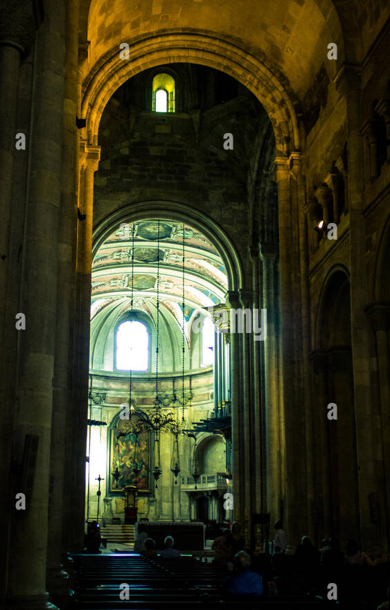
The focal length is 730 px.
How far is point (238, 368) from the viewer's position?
2540cm

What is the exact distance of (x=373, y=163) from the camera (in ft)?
48.8

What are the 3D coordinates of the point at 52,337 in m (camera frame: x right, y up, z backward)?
(-1.28, -0.30, -6.72)

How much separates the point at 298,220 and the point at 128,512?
22.1m

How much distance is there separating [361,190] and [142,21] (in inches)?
308

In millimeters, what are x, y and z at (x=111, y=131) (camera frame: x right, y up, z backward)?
(-2879, 5952, -26003)

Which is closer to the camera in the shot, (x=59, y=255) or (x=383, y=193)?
(x=59, y=255)

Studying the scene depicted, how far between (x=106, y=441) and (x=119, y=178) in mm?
19569

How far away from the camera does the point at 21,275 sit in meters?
6.68

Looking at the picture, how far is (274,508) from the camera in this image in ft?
67.9

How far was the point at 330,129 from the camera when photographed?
17580 millimetres

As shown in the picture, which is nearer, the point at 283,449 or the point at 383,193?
the point at 383,193

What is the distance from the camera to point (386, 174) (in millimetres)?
14035

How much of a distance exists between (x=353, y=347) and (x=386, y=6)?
663 cm

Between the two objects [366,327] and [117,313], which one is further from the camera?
[117,313]

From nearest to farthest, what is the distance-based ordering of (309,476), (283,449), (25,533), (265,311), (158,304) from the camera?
1. (25,533)
2. (309,476)
3. (283,449)
4. (265,311)
5. (158,304)

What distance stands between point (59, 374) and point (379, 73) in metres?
9.39

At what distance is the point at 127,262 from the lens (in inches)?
1420

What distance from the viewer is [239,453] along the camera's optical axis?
23962mm

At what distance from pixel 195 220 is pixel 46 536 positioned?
2070 centimetres

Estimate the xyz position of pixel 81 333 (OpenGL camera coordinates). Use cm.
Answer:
(-282, -72, -1843)

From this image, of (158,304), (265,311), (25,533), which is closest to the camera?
(25,533)

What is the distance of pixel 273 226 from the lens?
25.0 meters
